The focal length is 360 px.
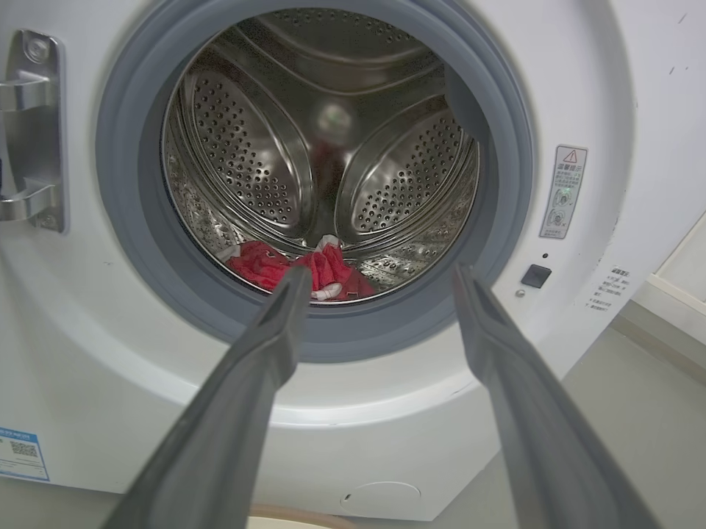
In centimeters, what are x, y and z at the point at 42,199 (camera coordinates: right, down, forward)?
(-22.8, -4.8, 27.9)

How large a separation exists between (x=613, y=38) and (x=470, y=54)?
9.5 centimetres

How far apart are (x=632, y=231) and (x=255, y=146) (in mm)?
580

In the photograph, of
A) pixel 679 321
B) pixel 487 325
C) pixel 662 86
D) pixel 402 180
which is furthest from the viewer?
pixel 679 321

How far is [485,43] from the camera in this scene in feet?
0.746

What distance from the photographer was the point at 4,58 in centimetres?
23.3

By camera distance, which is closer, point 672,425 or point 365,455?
point 365,455

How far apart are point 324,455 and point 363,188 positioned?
45.2 centimetres

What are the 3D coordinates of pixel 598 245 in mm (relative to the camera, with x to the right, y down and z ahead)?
(215, -17, 298)

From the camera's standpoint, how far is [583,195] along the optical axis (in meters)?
0.287

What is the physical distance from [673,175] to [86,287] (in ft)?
1.640

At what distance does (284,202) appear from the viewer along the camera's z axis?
70.7 cm

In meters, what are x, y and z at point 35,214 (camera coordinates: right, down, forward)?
(-0.232, -0.037, 0.278)

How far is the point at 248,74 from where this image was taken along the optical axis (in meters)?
0.582

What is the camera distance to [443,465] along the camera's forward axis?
0.468 meters

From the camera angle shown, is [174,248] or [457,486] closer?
[174,248]

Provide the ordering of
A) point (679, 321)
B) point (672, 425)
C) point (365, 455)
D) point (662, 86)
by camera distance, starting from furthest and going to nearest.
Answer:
point (679, 321) → point (672, 425) → point (365, 455) → point (662, 86)

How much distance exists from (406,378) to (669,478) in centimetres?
89.2

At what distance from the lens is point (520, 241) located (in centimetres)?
31.4

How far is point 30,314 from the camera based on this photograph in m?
0.326

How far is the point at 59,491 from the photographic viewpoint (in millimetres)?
477

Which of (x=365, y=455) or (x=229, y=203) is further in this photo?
(x=229, y=203)

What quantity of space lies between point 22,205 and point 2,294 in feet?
0.337
